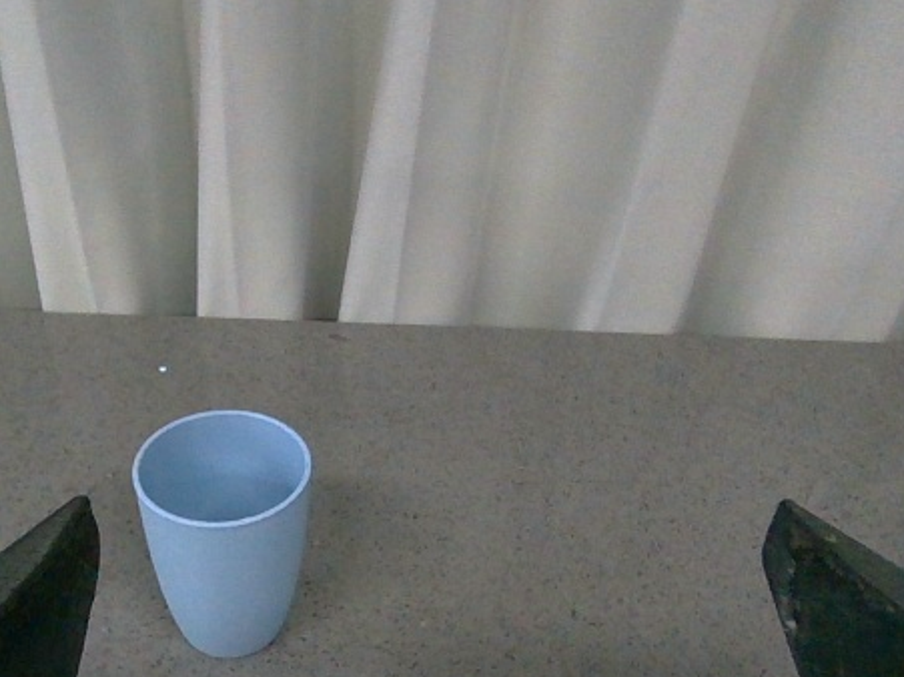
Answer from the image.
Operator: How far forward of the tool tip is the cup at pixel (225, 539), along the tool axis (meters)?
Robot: 0.169
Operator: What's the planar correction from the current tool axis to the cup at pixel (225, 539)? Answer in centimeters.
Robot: left: 5.9, down: 15.7
